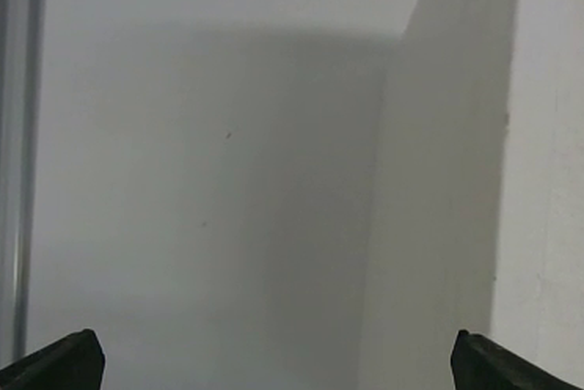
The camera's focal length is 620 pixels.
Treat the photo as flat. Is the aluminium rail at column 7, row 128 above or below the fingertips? The aluminium rail at column 7, row 128 appears above the fingertips in the photo.
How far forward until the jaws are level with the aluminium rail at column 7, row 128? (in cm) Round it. About 31 cm, forward only.
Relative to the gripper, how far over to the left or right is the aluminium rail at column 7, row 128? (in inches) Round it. From here, 9 in left.
